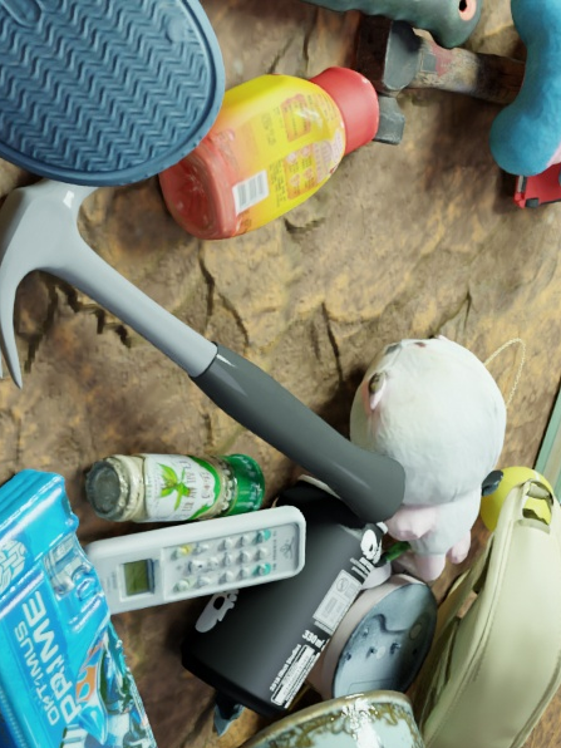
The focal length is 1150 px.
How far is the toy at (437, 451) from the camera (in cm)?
81.7
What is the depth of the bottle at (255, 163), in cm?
63.4
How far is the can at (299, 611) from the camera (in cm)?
76.3
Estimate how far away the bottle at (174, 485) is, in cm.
67.7
